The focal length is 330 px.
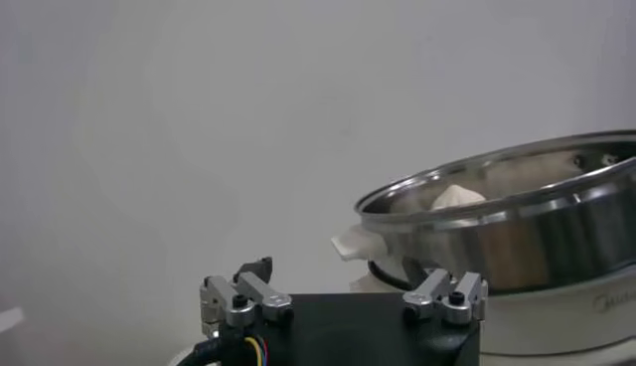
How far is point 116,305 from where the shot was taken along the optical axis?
2.139ft

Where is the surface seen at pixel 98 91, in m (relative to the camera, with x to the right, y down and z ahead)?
(-0.417, -0.178, 0.607)

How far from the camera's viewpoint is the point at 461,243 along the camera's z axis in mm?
250

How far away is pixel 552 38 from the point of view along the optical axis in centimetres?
69.0

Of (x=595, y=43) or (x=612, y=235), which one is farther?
(x=595, y=43)

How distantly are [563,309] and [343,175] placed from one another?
1.565 ft

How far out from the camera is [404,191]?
47.7 cm

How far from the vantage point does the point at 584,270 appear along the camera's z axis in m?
0.224

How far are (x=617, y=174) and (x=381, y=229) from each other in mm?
177

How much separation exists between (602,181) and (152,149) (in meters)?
0.664

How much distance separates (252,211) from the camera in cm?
66.5

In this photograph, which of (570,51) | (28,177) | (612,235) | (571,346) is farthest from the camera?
(570,51)

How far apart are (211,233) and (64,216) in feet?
0.913

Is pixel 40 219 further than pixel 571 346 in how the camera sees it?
Yes

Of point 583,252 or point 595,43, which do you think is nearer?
point 583,252

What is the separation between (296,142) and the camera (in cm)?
66.2

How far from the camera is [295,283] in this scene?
690 mm

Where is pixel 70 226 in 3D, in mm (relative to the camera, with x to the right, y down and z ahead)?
(-487, 78, 626)

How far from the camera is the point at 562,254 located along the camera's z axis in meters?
0.226

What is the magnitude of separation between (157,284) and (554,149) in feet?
2.367

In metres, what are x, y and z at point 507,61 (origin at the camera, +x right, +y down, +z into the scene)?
(0.397, -0.266, 0.690)

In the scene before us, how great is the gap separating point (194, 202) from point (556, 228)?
59.5cm

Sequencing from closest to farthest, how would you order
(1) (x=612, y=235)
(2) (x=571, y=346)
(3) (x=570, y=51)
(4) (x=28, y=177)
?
(1) (x=612, y=235) → (2) (x=571, y=346) → (4) (x=28, y=177) → (3) (x=570, y=51)
